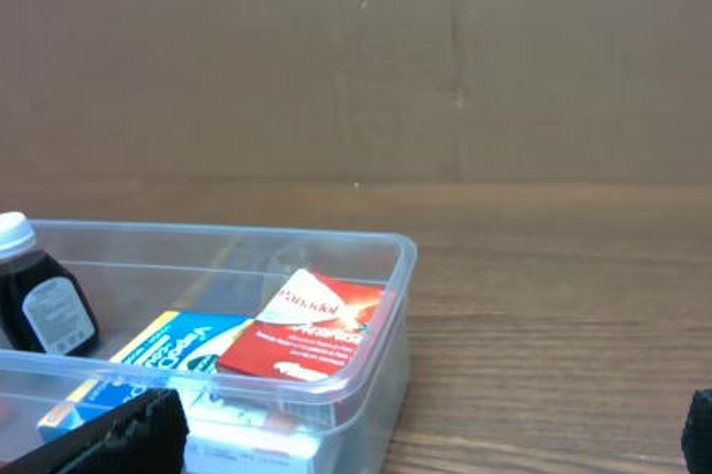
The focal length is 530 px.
What forward distance along the approach axis separates the fingertips from the container at [152, 269] in cm? Number only.
25.8
left or right of the gripper, the container at [152, 269]?
left
